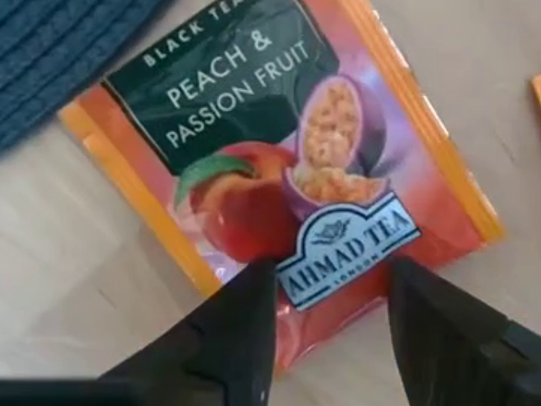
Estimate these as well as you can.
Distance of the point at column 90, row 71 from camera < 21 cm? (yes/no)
Yes
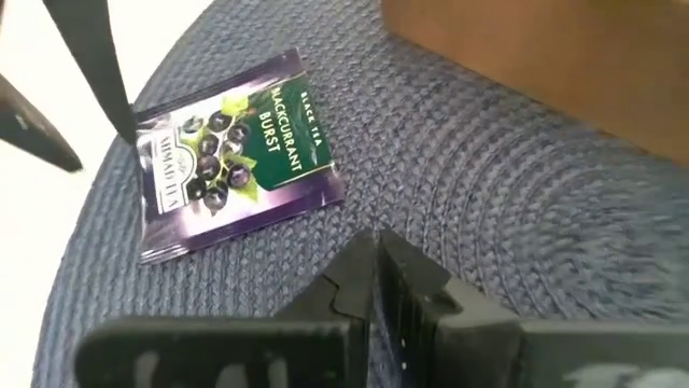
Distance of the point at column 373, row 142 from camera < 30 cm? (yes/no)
Yes
